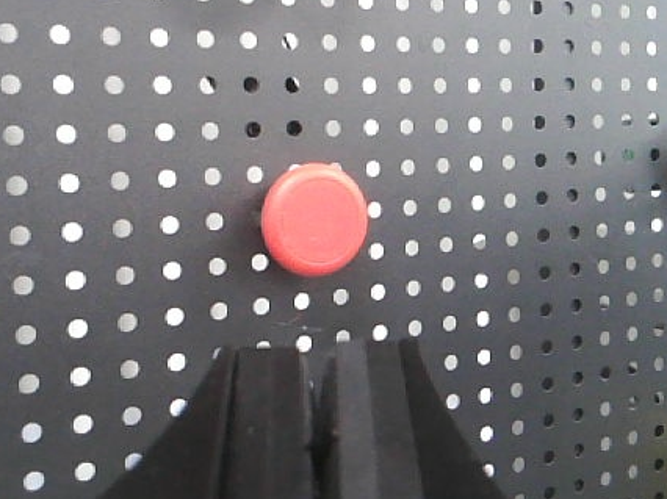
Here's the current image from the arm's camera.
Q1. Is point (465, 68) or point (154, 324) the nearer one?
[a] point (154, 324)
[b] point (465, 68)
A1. [a]

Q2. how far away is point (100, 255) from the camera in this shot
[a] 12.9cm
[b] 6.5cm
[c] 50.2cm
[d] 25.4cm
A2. [d]

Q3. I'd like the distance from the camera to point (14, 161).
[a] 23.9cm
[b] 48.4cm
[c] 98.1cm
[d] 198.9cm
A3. [a]

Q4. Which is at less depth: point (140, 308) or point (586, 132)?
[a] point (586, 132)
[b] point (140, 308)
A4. [b]

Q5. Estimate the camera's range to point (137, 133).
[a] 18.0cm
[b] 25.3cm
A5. [b]

